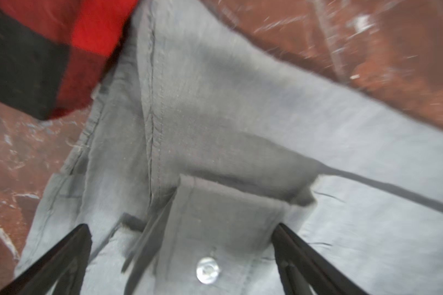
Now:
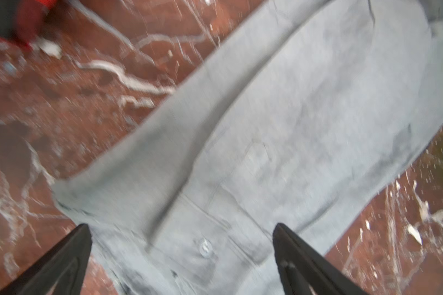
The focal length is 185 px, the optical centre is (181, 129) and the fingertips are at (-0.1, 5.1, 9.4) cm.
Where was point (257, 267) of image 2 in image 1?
out of view
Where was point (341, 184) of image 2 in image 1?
out of view
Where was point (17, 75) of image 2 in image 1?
[53, 133]
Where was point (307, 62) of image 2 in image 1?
out of view
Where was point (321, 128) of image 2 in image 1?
out of view
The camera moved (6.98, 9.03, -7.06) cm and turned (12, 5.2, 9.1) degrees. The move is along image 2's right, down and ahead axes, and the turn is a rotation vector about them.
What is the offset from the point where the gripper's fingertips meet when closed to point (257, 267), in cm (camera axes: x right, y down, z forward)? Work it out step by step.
In image 1: out of view, so can't triangulate
Depth by eye ≈ 20.0 cm
Right of the camera ≈ 8.2 cm
Down from the camera ≈ 14.0 cm
Offset = (right, down, depth) - fingertips = (8.2, 14.0, 20.0) - (-0.1, 5.1, 9.4) = (8.3, 8.9, 10.6) cm
Between the fingers? no
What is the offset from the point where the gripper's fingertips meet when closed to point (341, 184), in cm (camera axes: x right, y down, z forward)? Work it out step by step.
In image 1: out of view, so can't triangulate
Depth by eye ≈ 21.8 cm
Right of the camera ≈ 18.9 cm
Down from the camera ≈ 6.0 cm
Offset = (right, down, depth) - fingertips = (18.9, 6.0, 21.8) - (-0.1, 5.1, 9.4) = (19.0, 0.9, 12.4) cm
Between the fingers? no
